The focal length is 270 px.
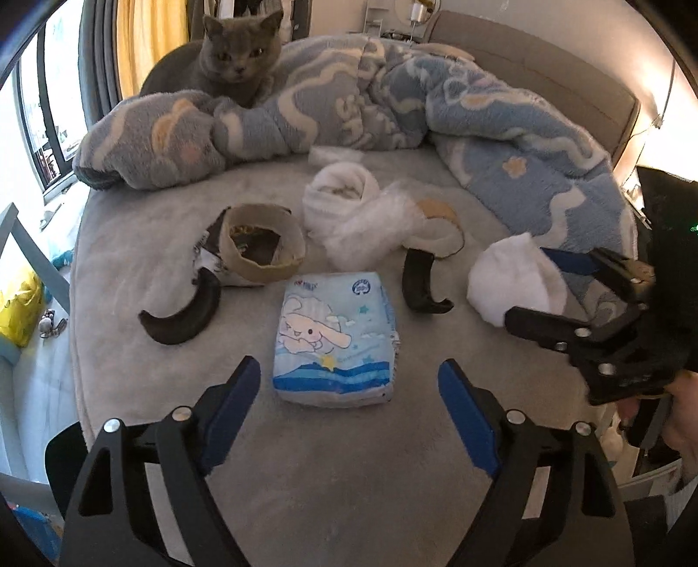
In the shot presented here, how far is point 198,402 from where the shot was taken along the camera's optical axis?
74mm

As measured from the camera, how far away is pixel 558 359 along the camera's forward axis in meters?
0.153

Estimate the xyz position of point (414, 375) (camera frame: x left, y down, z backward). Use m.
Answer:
(-0.036, 0.047, -0.136)

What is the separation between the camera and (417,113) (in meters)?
0.330

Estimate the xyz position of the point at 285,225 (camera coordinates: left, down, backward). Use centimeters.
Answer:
(3.9, -4.1, -16.4)

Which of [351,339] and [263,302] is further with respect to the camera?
[263,302]

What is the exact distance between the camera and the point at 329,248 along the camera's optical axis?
0.527 feet

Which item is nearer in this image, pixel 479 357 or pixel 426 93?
pixel 479 357

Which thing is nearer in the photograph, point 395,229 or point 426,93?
point 395,229

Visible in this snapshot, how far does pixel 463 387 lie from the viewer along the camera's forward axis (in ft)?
0.282

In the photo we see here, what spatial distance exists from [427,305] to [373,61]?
0.433 meters

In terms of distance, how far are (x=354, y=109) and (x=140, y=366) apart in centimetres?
36.0

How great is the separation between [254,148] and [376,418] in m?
0.290

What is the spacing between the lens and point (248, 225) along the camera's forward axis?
0.161m

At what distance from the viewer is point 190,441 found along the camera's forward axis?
60 mm

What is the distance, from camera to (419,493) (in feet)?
0.319

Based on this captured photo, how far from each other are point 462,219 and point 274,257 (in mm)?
195

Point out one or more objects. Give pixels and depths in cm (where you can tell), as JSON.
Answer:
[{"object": "rumpled blue-and-white blanket", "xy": [480, 114], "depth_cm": 24.1}, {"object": "grey bed", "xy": [144, 244], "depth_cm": 17.5}, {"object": "grey cat", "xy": [230, 60]}, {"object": "blue cartoon tissue pack", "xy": [333, 340], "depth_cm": 12.8}, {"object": "cardboard tape ring", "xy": [261, 244]}]
